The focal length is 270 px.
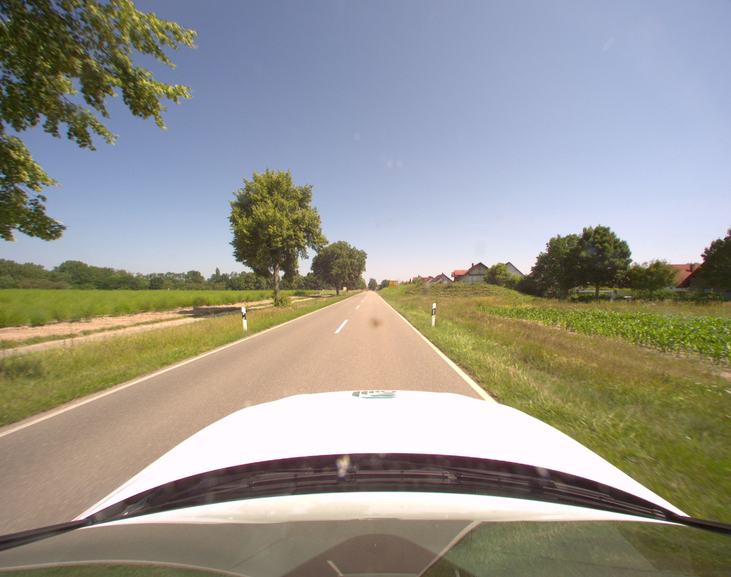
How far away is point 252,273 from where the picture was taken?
74.2ft

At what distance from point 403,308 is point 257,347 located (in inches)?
467

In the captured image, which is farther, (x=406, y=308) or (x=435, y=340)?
(x=406, y=308)

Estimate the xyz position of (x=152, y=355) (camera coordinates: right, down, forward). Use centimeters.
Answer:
(-517, 160, 647)

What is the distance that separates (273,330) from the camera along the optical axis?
1046 centimetres

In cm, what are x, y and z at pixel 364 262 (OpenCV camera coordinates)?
(-124, -505, 5818)

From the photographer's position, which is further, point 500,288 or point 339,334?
point 500,288

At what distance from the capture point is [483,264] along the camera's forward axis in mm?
70182

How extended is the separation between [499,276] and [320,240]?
42785mm

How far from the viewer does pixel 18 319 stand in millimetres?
13154

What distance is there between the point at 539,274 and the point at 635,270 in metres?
15.7

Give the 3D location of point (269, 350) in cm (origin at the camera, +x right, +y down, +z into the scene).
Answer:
(-260, 161, 705)

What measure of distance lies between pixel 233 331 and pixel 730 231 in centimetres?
5565

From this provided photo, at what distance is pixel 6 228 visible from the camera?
463 centimetres

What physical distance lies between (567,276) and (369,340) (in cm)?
4822

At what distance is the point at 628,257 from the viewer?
36.4m

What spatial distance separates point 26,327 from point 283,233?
1288 centimetres

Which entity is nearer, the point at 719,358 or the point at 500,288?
the point at 719,358

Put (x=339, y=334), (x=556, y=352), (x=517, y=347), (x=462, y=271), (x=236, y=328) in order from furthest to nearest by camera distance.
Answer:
(x=462, y=271) > (x=236, y=328) > (x=339, y=334) > (x=517, y=347) > (x=556, y=352)

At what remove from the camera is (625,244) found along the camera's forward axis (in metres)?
36.8

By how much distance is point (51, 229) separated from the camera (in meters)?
5.01

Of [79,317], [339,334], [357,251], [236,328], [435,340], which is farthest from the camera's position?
[357,251]

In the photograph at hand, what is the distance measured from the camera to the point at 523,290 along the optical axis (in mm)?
52276
